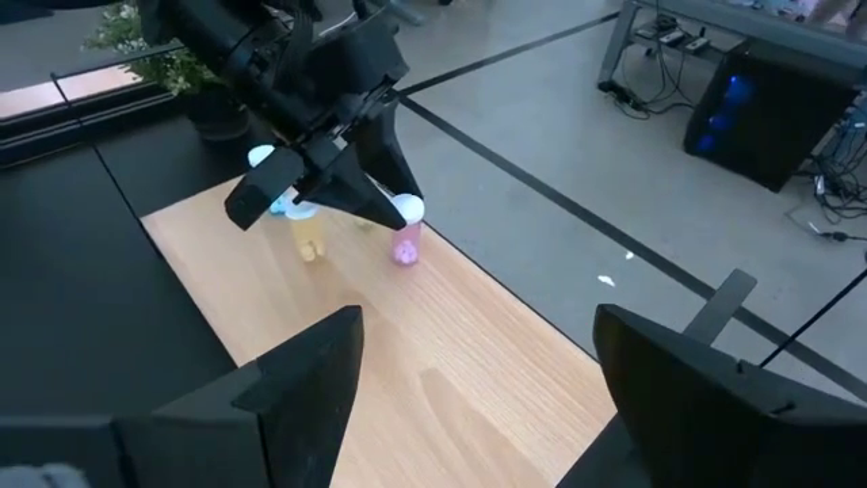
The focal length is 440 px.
From the wrist camera view, how far is the yellow bottle @ column 313, row 241 from the fingertips? In centimetres, please.
28.0
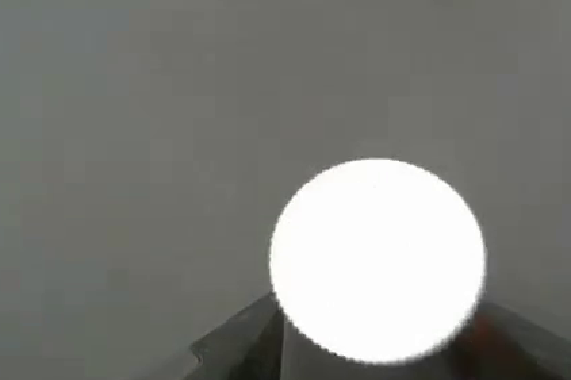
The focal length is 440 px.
From the wrist camera view, how far is the cap @ column 379, row 258 from the fingertips? In centimetres, please.
3.8
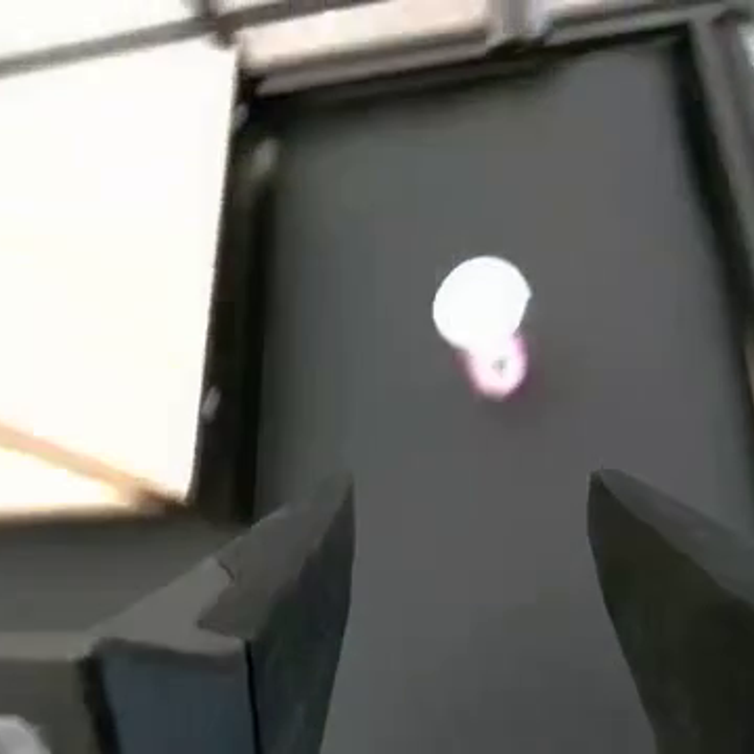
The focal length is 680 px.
From the wrist camera view, how far is the pink bottle from the fingertips? In centimetres, please.
10.7
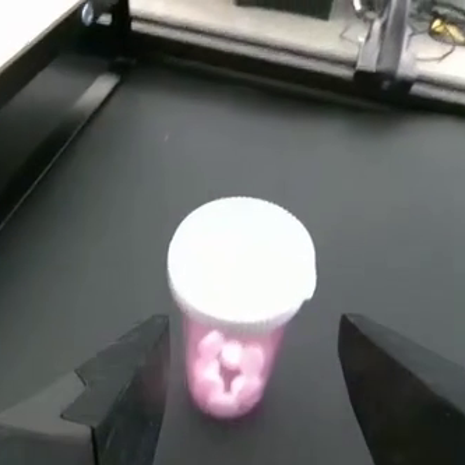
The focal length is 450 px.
From the wrist camera view, how far is the pink medicine bottle from the fingertips? In centimetres, please.
2.9
